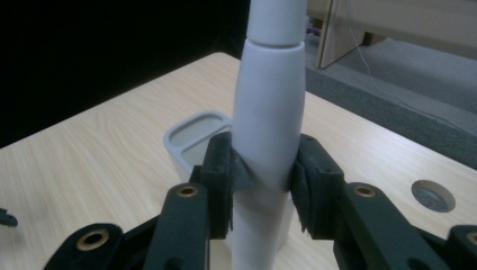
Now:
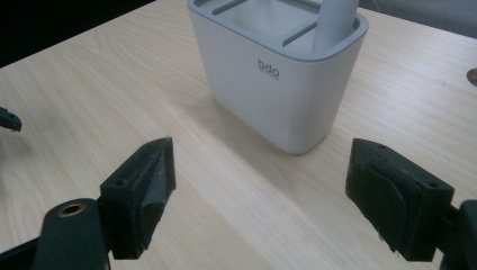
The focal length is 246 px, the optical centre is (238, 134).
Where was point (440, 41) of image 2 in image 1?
[394, 146]
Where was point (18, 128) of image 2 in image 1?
[14, 226]
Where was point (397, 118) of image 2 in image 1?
hidden
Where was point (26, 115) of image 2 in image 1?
[23, 201]
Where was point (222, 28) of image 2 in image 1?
[186, 173]
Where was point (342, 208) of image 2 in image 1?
out of view
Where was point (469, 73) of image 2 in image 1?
[414, 185]
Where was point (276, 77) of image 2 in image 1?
hidden
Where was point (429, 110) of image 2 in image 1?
hidden
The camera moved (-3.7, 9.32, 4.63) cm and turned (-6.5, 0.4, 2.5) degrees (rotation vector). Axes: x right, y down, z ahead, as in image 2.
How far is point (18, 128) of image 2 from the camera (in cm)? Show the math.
Match in image 1: (14, 226)
Lens distortion: small
Corrected for the turn = (14, 226) rotated by (6.5, -0.4, -2.5) degrees = (23, 205)
Parallax in y = 205 - 128 = 77 px
Pixels from centre = 205 - 134 = 71 px
Depth = (focal length × move down - pixels from centre × move ahead) / parallax = (246 × 9.32 - 71 × 4.63) / 77 = (2292.72 - 328.73) / 77 = 1963.99 / 77 = 25.5 cm
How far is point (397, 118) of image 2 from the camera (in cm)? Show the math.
Match in image 1: hidden, so can't triangulate
Estimated depth ≈ 25.6 cm
